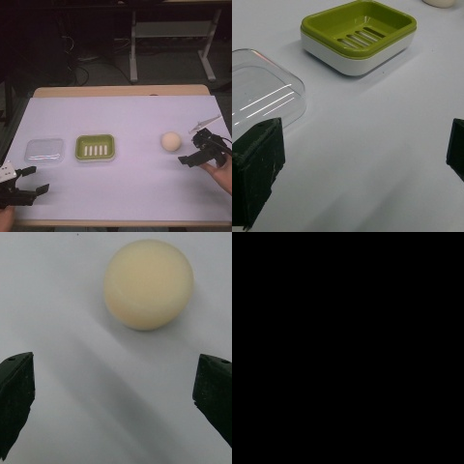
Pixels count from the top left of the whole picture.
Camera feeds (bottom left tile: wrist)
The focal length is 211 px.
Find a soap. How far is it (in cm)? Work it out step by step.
Pixel: (149, 283)
Edge pixels: (103, 285), (193, 285)
Apparent span = 193 - 103 = 90 px
Real span ≈ 6.4 cm
Distance from the camera = focal length × real span / apparent span = 211 × 6.4 / 90 = 15.0 cm
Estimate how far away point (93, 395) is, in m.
0.159
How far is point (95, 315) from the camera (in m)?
0.174
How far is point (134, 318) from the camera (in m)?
0.150
